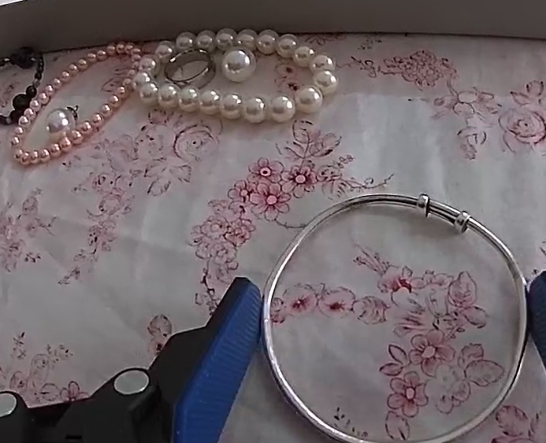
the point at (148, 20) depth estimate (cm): 19.4
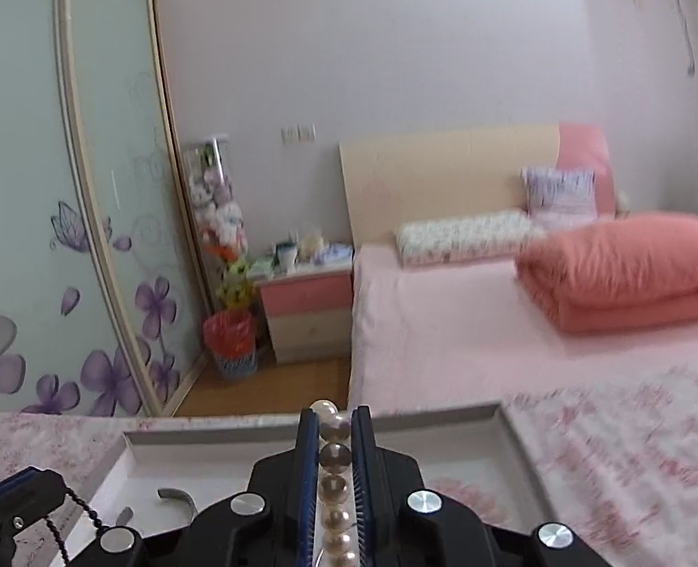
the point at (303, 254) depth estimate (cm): 211.2
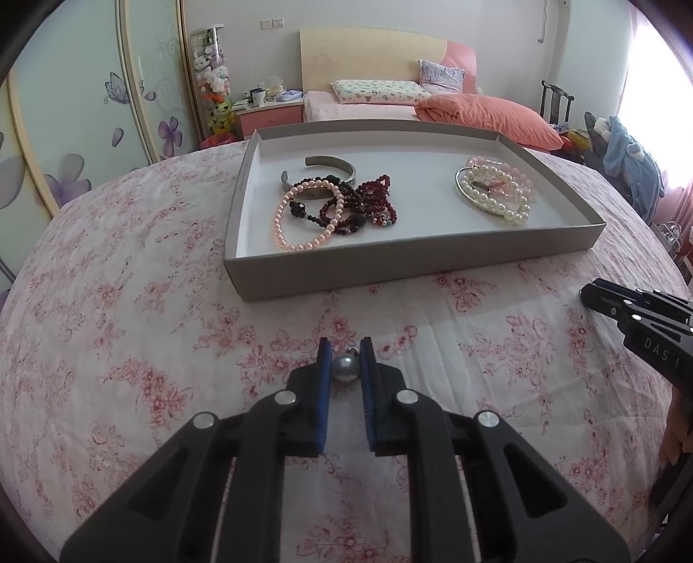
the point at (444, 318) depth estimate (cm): 14.0
